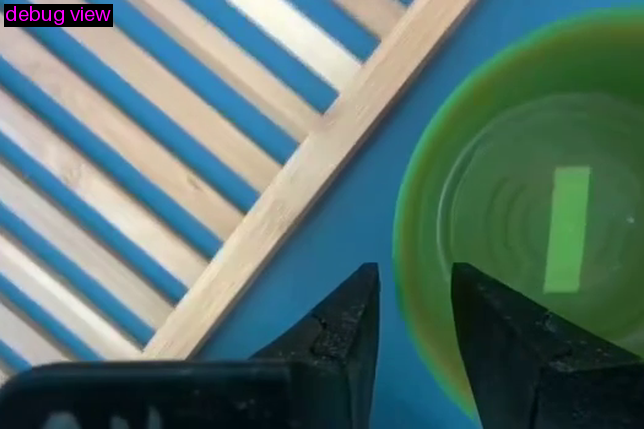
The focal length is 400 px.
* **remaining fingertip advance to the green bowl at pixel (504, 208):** 39 millimeters
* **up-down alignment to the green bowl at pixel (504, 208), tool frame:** up by 7 millimeters
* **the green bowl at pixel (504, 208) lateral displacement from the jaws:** right by 35 millimeters
